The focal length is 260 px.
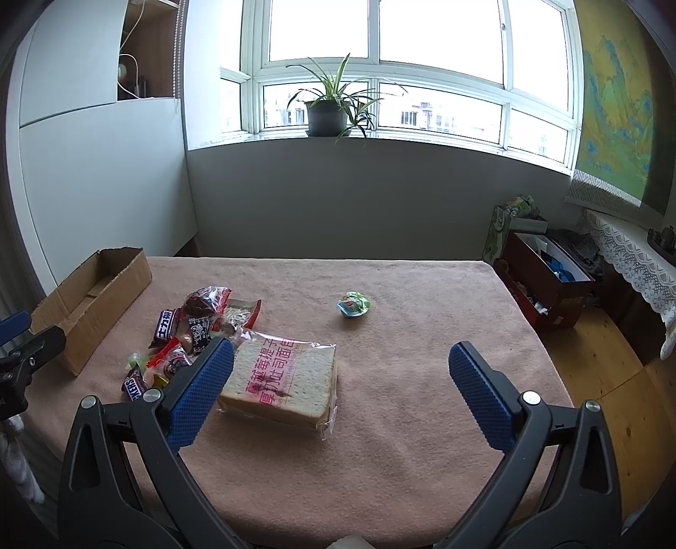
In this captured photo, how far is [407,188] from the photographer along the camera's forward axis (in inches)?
31.45

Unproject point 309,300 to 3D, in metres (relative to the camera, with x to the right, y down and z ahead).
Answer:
(-0.042, 0.047, 0.364)

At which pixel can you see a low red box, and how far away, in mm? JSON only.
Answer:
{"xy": [545, 287], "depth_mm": 558}

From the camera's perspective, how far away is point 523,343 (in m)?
0.27

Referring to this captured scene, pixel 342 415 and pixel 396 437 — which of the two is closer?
pixel 396 437

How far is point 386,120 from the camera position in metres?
1.33

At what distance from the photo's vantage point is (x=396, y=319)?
13.03 inches

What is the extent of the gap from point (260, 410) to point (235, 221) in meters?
0.79

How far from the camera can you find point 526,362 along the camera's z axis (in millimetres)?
243

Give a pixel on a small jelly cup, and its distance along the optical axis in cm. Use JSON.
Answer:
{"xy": [353, 303], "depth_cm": 33.4}

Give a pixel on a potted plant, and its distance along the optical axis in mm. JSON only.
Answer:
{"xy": [325, 114], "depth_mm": 693}

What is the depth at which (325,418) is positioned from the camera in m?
0.20

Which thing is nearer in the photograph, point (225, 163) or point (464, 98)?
point (225, 163)

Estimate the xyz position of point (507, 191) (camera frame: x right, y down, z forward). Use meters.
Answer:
(0.609, -0.276, 0.775)

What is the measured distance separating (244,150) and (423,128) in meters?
1.11

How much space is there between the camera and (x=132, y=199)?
513mm

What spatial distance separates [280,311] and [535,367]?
1.130 ft

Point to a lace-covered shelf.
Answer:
[630, 258]

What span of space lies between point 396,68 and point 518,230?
44.26 inches

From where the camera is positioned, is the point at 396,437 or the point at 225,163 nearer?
the point at 396,437

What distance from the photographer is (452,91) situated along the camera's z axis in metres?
1.20
